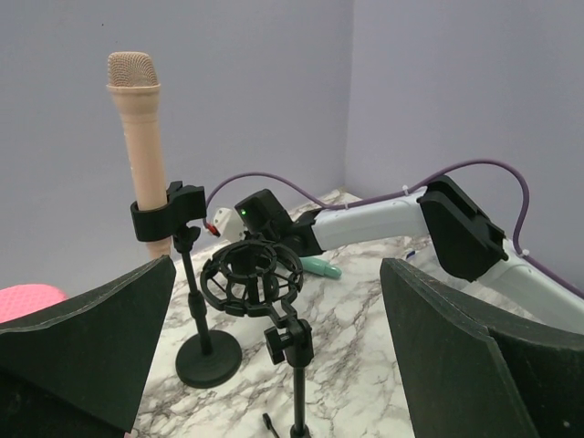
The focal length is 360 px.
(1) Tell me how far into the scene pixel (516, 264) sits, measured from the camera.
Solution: Pixel (516, 264) sits 46.0 centimeters from the camera.
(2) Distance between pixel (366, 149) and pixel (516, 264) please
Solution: Pixel (516, 264) lies at a distance from pixel (366, 149) of about 67.1 centimeters.
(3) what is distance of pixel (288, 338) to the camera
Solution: From where the picture was taken, pixel (288, 338) is about 26.7 centimeters away.
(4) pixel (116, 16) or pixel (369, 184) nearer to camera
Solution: When pixel (116, 16) and pixel (369, 184) are compared by distance to the camera, the closer is pixel (116, 16).
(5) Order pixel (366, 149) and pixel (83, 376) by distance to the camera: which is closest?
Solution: Between pixel (366, 149) and pixel (83, 376), the one that comes first in depth is pixel (83, 376).
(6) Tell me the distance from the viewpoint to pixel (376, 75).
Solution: The z-distance from the camera to pixel (376, 75) is 95.0 centimeters.
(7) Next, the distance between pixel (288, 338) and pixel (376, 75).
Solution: As the crow flies, pixel (288, 338) to pixel (376, 75) is 86.5 centimeters.
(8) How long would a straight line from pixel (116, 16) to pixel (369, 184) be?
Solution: Measured point to point, pixel (116, 16) and pixel (369, 184) are 77.5 centimeters apart.
